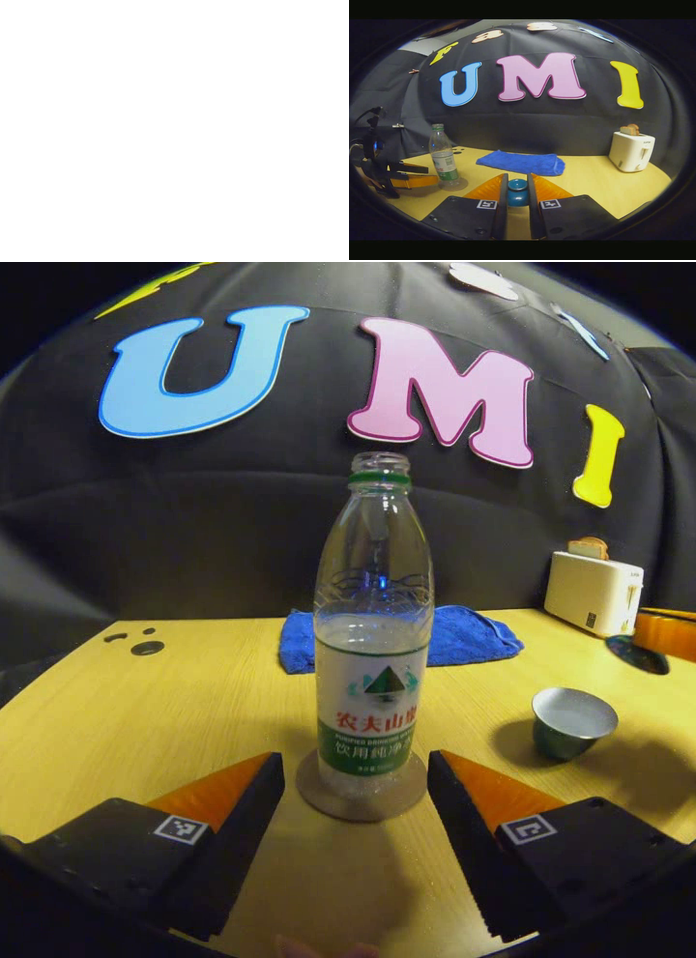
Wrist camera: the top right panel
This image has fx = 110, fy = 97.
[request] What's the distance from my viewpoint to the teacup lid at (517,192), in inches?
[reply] 4.1 inches
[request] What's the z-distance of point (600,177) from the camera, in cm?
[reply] 24.9 centimetres
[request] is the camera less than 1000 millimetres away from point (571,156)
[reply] Yes
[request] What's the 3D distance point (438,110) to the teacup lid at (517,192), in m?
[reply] 0.788 metres
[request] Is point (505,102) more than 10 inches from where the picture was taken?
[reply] Yes
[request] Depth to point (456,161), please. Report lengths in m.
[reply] 0.422 metres
